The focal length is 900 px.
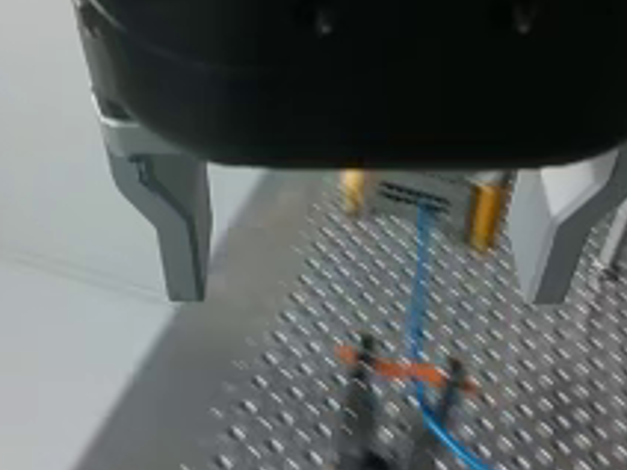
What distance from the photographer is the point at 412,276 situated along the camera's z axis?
0.590m

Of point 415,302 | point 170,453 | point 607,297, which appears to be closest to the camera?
point 170,453

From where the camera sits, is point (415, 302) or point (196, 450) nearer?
point (196, 450)

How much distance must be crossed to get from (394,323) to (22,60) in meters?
1.070

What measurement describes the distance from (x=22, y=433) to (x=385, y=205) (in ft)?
3.698

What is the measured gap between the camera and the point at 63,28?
1.373 meters

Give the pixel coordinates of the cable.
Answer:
(421,279)

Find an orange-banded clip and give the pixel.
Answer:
[397, 373]

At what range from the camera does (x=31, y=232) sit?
5.281ft

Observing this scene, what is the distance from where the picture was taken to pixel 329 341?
521mm

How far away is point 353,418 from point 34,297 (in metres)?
1.417

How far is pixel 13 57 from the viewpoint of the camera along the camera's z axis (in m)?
1.425

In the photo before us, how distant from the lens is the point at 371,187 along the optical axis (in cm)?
36.3

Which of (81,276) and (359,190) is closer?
(359,190)

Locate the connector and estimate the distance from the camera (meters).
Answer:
[421,202], 0.357 meters

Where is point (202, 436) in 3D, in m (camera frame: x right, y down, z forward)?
(-0.055, 0.099, 0.444)

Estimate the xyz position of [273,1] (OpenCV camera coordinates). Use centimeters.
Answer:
(-0.3, -2.0, 7.8)

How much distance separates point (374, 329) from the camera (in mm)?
536

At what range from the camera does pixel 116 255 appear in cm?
158.9

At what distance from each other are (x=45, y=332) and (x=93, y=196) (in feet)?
0.802
